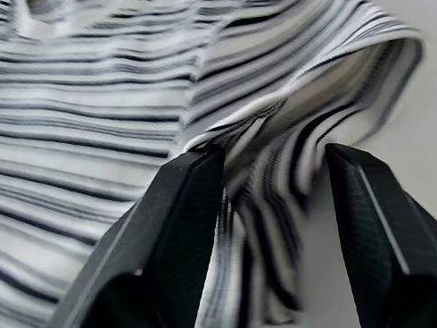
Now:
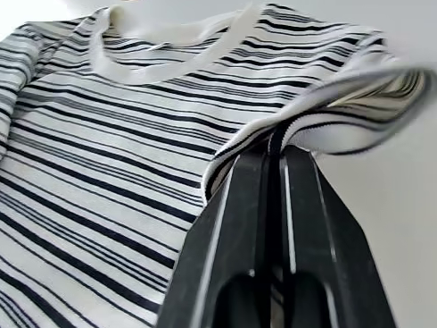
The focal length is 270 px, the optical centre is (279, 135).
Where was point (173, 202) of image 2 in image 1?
[98, 136]
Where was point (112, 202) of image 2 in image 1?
[40, 149]
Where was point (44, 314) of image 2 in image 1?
out of view
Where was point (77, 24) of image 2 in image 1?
out of view
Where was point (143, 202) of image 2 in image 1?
[70, 142]
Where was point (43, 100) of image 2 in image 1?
out of view
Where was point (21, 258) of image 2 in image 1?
out of view
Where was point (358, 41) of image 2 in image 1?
out of view
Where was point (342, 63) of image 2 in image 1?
out of view
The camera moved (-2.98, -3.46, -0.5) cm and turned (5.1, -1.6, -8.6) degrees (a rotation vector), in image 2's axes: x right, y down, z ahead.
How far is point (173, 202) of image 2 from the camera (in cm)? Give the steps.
In image 1: (98, 136)
Lens distortion: small
Corrected for the turn = (98, 136) rotated by (-5.1, 1.6, 8.6) degrees = (109, 134)
Shift in y = 134 - 202 = -68 px
Pixels from centre = 134 - 135 = -1 px
Depth = (focal length * move down - pixels from centre * move ahead) / shift = (270 * (-3.46) - (-1) * (-0.5)) / (-68) = (-934.2 - 0.5) / (-68) = -934.7 / (-68) = 13.7 cm
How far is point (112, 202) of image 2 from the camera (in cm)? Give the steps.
In image 1: (40, 149)
Lens distortion: small
Corrected for the turn = (40, 149) rotated by (-5.1, 1.6, 8.6) degrees = (51, 138)
Shift in y = 138 - 202 = -64 px
Pixels from centre = 138 - 135 = 3 px
Depth = (focal length * move down - pixels from centre * move ahead) / shift = (270 * (-3.46) - 3 * (-0.5)) / (-64) = (-934.2 - (-1.5)) / (-64) = -932.7 / (-64) = 14.6 cm
